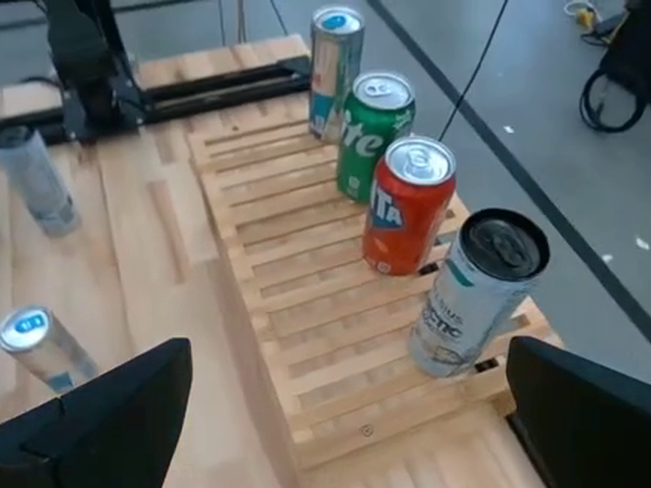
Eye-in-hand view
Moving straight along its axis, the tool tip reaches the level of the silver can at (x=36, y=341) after 308 mm.
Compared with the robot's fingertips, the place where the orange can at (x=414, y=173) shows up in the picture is higher.
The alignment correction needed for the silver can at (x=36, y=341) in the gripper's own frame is 269 mm to the left and 166 mm down.
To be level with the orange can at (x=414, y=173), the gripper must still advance 280 mm.
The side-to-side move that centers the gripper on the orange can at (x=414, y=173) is 68 mm to the right.
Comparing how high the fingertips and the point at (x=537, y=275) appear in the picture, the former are lower.
